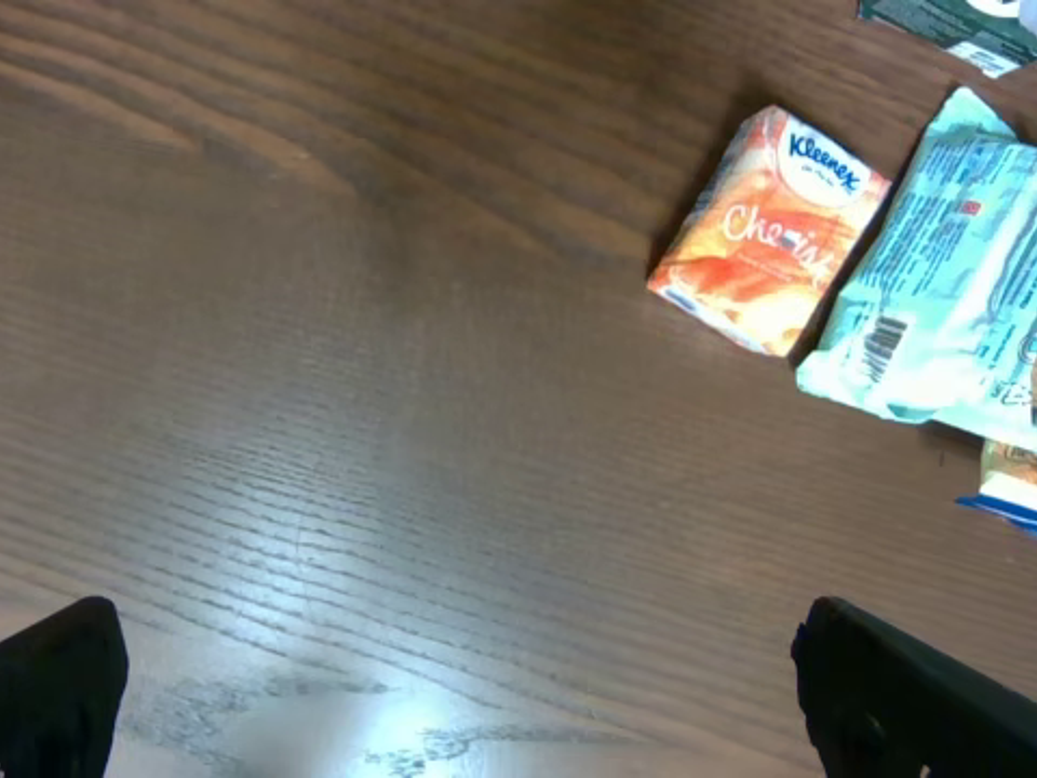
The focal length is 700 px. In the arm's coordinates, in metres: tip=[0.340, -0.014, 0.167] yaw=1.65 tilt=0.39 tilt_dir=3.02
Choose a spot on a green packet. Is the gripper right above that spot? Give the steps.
Green packet: pixel (932, 342)
Going straight down, the gripper lands at: (414, 446)
Gap right in the image ≈ 0.178 m
Gap up in the image ≈ 0.041 m
Image right, in the arm's axes = (cos(yaw), sin(yaw)) = (cos(1.65), sin(1.65)) = (-0.079, 0.997)
Image up, in the arm's axes = (-sin(yaw), cos(yaw)) = (-0.997, -0.079)
Move = gap right * image right + gap up * image up = 0.178 * (-0.079, 0.997) + 0.041 * (-0.997, -0.079) = (-0.055, 0.174) m
Goal = tip + move = (0.340, -0.014) + (-0.055, 0.174) = (0.285, 0.160) m
Distance to move = sqrt((-0.055)^2 + 0.174^2) = 0.182 m
Lined up (within 0.02 m)? 0.182 >= 0.02, so no
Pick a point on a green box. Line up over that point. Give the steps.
Green box: pixel (999, 33)
Going straight down, the gripper lands at: (414, 446)
Gap right in the image ≈ 0.208 m
Gap up in the image ≈ 0.152 m
Image right, in the arm's axes = (cos(yaw), sin(yaw)) = (cos(1.65), sin(1.65)) = (-0.079, 0.997)
Image up, in the arm's axes = (-sin(yaw), cos(yaw)) = (-0.997, -0.079)
Move = gap right * image right + gap up * image up = 0.208 * (-0.079, 0.997) + 0.152 * (-0.997, -0.079) = (-0.168, 0.195) m
Goal = tip + move = (0.340, -0.014) + (-0.168, 0.195) = (0.172, 0.181) m
Distance to move = sqrt((-0.168)^2 + 0.195^2) = 0.257 m
Lined up to begin with (within 0.02 m)? 0.257 >= 0.02, so no
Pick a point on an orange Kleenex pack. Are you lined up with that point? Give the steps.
Orange Kleenex pack: pixel (791, 197)
Going straight down, the gripper lands at: (414, 446)
Gap right in the image ≈ 0.128 m
Gap up in the image ≈ 0.090 m
Image right, in the arm's axes = (cos(yaw), sin(yaw)) = (cos(1.65), sin(1.65)) = (-0.079, 0.997)
Image up, in the arm's axes = (-sin(yaw), cos(yaw)) = (-0.997, -0.079)
Move = gap right * image right + gap up * image up = 0.128 * (-0.079, 0.997) + 0.090 * (-0.997, -0.079) = (-0.100, 0.121) m
Goal = tip + move = (0.340, -0.014) + (-0.100, 0.121) = (0.240, 0.107) m
Distance to move = sqrt((-0.100)^2 + 0.121^2) = 0.157 m
Lined up (within 0.02 m)? 0.157 >= 0.02, so no
